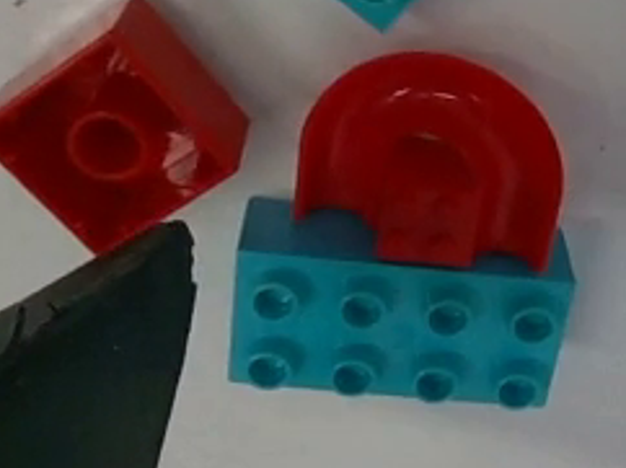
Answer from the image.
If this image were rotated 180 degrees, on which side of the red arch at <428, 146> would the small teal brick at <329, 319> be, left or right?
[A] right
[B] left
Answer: A
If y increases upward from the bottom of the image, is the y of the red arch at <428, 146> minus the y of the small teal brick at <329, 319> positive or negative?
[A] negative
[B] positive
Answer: B
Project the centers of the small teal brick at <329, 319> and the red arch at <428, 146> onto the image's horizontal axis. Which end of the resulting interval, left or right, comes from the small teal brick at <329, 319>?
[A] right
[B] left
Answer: B
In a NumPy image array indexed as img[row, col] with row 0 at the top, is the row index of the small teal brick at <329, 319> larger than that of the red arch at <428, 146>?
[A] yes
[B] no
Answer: A
